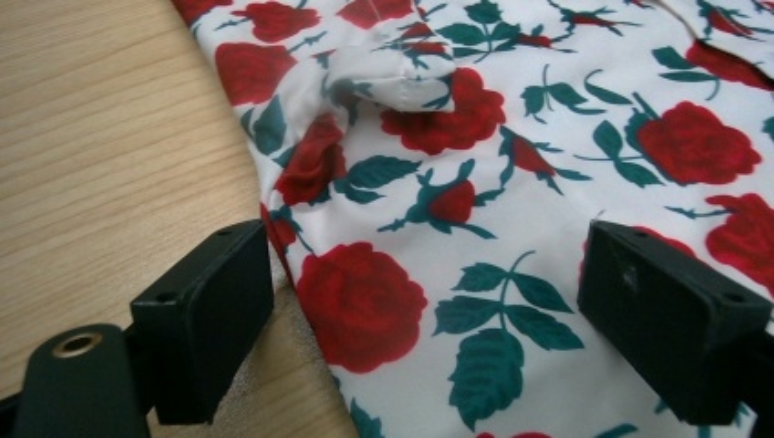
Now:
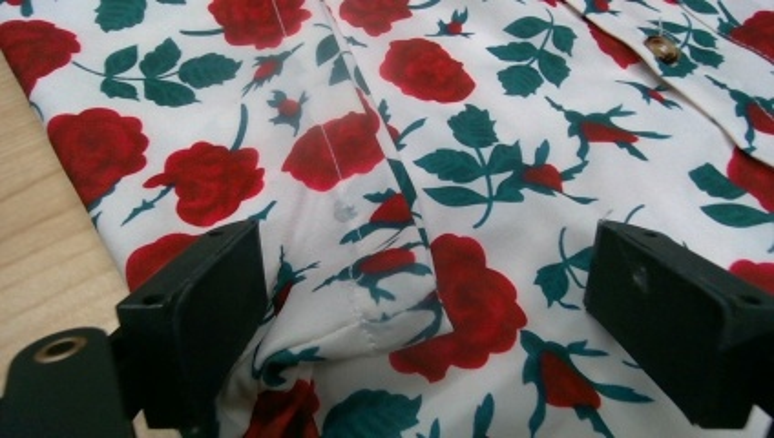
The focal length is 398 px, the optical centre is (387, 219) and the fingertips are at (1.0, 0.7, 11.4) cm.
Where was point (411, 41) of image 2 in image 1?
out of view
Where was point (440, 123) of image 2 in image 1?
[458, 7]
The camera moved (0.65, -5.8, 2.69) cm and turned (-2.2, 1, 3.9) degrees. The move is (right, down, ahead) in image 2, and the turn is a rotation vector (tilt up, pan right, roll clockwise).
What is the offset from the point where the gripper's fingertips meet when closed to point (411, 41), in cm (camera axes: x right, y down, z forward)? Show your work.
In image 1: out of view, so can't triangulate
Estimated depth: about 13.7 cm
Right of the camera = (x - centre x) * depth / focal length = (411 - 387) * 13.7 / 398 = 0.8 cm
Down from the camera = (y - centre y) * depth / focal length = (41 - 219) * 13.7 / 398 = -6.1 cm
From the fingertips = (right, down, depth) - fingertips = (0.8, -6.1, 13.7) - (1.0, 0.7, 11.4) = (-0.2, -6.8, 2.3) cm
If I closed now, would that point be between the fingertips? no
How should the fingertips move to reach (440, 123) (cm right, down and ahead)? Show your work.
In image 1: (458, 7)
Lens distortion: small
Without the rotation = (458, 7) rotated by (2.2, -1, -3.9) degrees = (437, -17)
Shift in y = -17 - 123 = -140 px
Pixels from centre = -17 - 219 = -236 px
Depth = (focal length * move down - pixels from centre * move ahead) / shift = (398 * (-5.8) - (-236) * 2.69) / (-140) = (-2308.4 - (-634.84)) / (-140) = -1673.56 / (-140) = 12.0 cm
Right of the camera = (x - centre x) * depth / focal length = (440 - 387) * 12.0 / 398 = 1.6 cm
Down from the camera = (y - centre y) * depth / focal length = (123 - 219) * 12.0 / 398 = -2.9 cm
From the fingertips = (right, down, depth) - fingertips = (1.6, -2.9, 12.0) - (1.0, 0.7, 11.4) = (0.6, -3.6, 0.6) cm
If I closed now, would that point be between the fingertips? no
